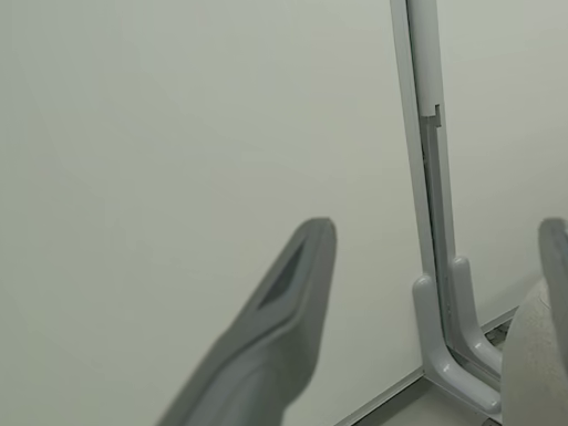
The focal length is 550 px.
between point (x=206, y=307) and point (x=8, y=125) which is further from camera Point (x=206, y=307)
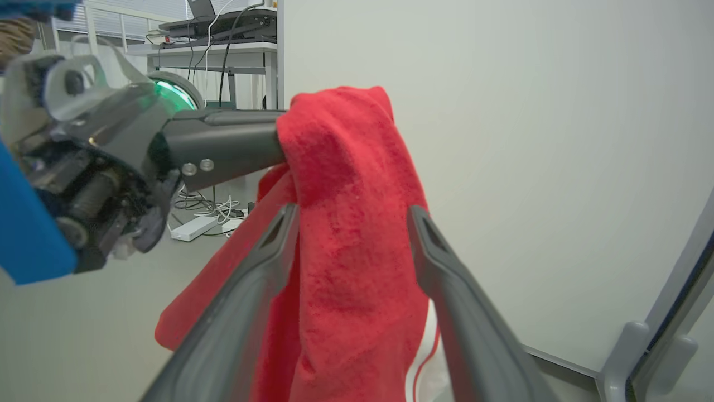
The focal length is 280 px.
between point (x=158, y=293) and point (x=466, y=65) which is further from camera Point (x=158, y=293)
